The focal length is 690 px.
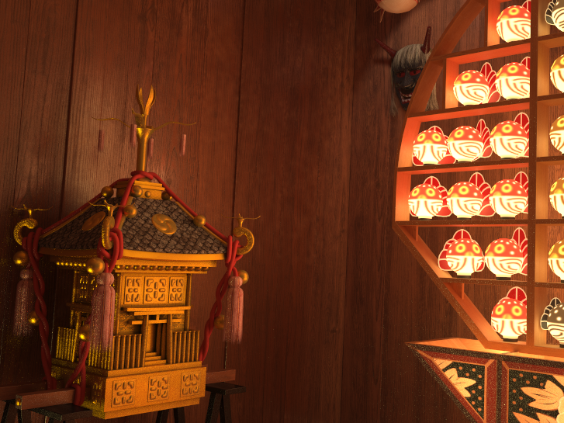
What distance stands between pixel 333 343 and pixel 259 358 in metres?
0.53

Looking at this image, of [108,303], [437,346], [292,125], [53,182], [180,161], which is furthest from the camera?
[292,125]

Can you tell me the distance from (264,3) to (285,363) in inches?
69.5

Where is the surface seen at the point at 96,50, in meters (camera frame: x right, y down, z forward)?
(-0.71, -0.62, 2.74)

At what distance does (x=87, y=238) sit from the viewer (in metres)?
2.29

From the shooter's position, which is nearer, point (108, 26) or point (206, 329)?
point (206, 329)

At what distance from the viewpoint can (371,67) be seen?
374 centimetres

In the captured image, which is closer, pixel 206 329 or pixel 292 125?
pixel 206 329

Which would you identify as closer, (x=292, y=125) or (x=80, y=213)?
(x=80, y=213)

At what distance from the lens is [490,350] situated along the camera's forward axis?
2.63 m

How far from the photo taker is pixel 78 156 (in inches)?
106

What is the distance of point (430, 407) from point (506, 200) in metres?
1.34

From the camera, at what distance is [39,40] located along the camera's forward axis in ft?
8.52

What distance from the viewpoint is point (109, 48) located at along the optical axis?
2788 millimetres

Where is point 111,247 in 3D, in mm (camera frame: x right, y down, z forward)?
(-506, 108, 2137)

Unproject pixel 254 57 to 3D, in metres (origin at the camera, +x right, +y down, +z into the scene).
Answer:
(-0.13, -0.73, 3.30)

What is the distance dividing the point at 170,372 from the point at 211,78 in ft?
4.51

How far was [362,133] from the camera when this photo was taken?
3.75 metres

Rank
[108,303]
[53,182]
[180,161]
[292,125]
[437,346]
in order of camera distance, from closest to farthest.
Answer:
[108,303] → [437,346] → [53,182] → [180,161] → [292,125]

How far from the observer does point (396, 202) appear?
2772mm

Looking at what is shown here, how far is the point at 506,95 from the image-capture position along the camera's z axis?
2464 mm

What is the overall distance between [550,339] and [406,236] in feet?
2.70

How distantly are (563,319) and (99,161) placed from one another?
1.81 metres
